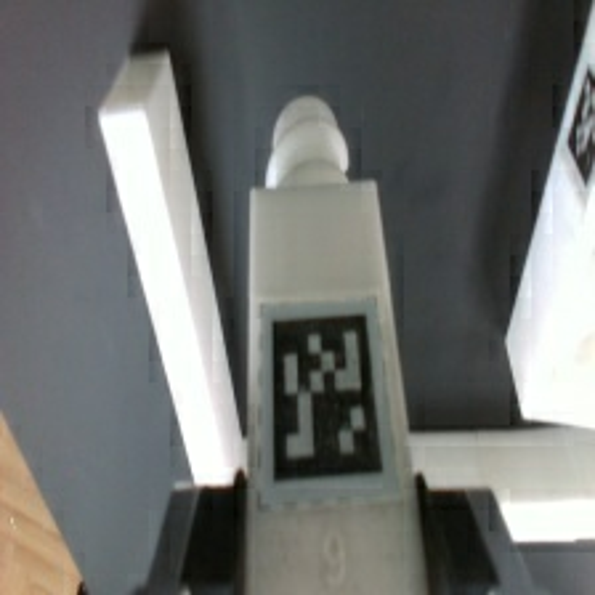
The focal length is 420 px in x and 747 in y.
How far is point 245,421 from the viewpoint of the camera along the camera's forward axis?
27.8 cm

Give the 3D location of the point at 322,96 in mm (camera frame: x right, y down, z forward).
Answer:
(10, -50, 191)

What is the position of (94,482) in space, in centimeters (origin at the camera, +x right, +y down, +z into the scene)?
(-15.6, 8.0, 31.7)

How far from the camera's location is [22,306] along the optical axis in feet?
0.841

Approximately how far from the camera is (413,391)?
10.02 inches

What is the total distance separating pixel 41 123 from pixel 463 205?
209 mm

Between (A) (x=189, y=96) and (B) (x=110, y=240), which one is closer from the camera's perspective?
(A) (x=189, y=96)

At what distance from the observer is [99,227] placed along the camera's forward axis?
22.9cm

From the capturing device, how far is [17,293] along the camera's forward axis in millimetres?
252

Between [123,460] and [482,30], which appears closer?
[482,30]

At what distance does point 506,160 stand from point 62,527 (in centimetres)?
35.7

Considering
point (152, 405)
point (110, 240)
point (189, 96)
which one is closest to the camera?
point (189, 96)

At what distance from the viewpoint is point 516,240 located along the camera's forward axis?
209 millimetres

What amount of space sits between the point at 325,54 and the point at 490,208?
91 millimetres

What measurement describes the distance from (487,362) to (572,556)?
13.5cm

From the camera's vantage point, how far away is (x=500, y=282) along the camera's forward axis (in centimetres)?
22.0

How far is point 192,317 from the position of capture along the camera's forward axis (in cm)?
20.6

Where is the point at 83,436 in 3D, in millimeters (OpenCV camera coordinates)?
(-155, 57, 299)

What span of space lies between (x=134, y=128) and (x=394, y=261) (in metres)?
0.130

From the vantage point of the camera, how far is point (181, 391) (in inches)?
8.76

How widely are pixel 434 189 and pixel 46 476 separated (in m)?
0.303

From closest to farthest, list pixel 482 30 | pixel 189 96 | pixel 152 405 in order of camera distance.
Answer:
pixel 482 30 → pixel 189 96 → pixel 152 405

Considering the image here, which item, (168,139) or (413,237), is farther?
(413,237)
